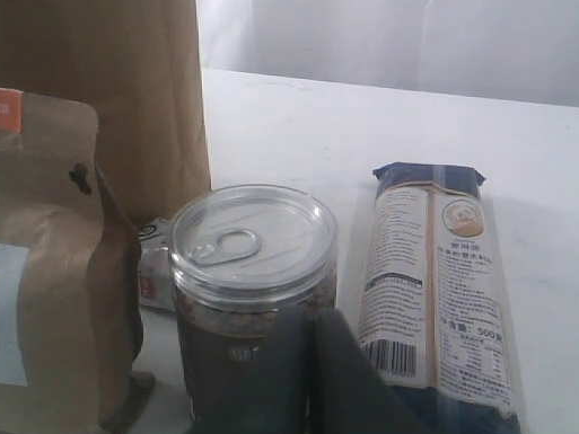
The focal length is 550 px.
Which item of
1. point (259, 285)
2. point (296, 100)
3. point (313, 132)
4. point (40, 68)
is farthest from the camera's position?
point (296, 100)

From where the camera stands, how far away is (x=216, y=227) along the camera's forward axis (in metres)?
0.27

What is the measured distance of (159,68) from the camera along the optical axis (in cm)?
35.8

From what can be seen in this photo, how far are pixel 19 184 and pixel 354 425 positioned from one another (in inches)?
8.53

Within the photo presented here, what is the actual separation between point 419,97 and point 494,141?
0.14 metres

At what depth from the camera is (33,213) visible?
0.823 feet

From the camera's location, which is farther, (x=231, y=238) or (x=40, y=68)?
(x=40, y=68)

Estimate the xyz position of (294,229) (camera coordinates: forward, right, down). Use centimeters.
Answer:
(26.8, 0.2, 0.6)

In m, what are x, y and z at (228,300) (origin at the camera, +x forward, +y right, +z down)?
(0.238, -0.026, 0.035)

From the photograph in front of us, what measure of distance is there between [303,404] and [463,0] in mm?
739

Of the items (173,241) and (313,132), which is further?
(313,132)

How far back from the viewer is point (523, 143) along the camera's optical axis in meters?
0.60

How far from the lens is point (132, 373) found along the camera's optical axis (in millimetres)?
341

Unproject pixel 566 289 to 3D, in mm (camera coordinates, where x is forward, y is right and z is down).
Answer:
(403, 202, 53)

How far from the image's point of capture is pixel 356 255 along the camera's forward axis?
439mm

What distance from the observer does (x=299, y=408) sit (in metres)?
0.08

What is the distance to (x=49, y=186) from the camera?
247mm

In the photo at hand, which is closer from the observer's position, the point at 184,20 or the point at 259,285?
the point at 259,285

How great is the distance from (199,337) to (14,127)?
119mm

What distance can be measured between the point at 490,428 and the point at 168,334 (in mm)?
204

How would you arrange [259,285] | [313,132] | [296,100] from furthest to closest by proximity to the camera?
[296,100] → [313,132] → [259,285]

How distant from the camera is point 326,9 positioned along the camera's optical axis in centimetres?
76.6

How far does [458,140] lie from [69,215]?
466 mm
